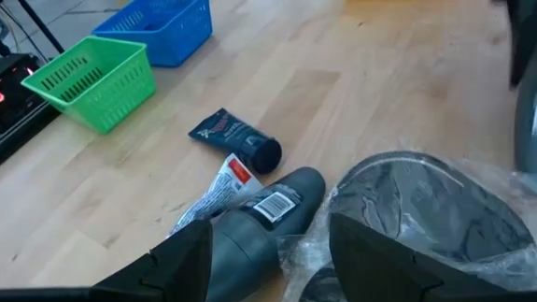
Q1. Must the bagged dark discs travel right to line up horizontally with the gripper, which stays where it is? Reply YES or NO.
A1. NO

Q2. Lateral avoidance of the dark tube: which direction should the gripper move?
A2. right

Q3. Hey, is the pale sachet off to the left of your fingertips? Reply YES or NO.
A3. YES

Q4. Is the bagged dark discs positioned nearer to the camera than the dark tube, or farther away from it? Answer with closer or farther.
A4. closer

